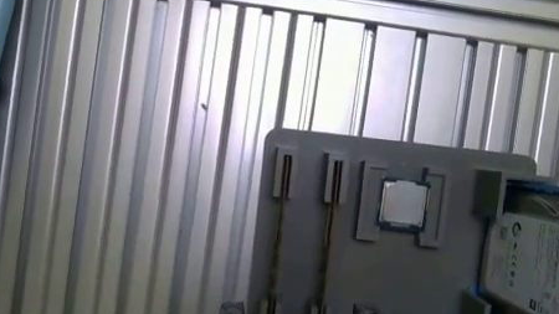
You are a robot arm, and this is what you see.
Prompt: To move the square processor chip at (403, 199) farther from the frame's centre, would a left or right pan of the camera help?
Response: left

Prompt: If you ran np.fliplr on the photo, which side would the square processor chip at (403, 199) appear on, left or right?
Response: left

